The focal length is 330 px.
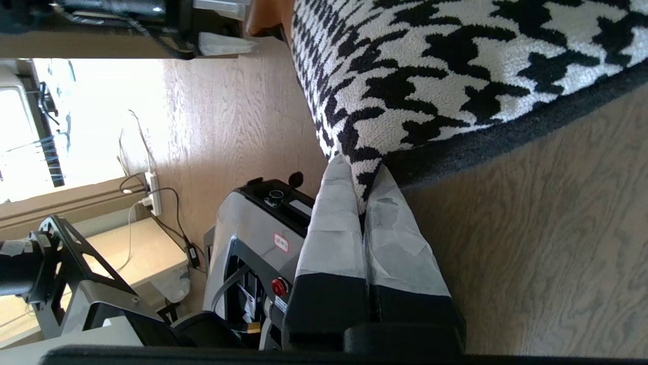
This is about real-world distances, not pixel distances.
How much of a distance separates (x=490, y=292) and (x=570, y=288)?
0.389 ft

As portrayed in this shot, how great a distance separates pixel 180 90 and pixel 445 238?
0.986 metres

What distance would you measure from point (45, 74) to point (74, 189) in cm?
163.5

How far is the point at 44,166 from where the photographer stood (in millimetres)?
2839

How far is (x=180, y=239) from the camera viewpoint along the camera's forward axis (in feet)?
4.883

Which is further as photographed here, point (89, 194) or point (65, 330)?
point (89, 194)

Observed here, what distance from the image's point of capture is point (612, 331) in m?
0.450

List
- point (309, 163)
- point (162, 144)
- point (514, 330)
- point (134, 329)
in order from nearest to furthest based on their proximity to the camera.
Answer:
1. point (134, 329)
2. point (514, 330)
3. point (309, 163)
4. point (162, 144)

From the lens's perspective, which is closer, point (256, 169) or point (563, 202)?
point (563, 202)

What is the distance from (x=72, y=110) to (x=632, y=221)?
2828 millimetres

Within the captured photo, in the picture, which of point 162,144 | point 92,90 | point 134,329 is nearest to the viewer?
point 134,329

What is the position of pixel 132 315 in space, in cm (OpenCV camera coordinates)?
(-26.4, 18.3, 44.7)

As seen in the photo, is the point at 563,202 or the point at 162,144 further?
the point at 162,144

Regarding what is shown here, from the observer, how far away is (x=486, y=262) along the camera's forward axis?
54.5 centimetres

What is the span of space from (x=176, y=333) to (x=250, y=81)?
615 mm

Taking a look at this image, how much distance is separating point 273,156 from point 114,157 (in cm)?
143.8

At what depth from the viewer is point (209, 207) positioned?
1202 millimetres

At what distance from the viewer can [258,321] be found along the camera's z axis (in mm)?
711

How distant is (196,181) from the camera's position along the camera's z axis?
122.0 centimetres

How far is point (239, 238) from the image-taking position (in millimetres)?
574

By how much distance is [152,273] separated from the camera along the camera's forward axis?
1415 millimetres

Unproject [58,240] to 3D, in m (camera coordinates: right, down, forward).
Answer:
(-0.456, 0.098, 0.556)

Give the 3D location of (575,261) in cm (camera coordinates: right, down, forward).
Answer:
(35.6, 11.1, 45.7)
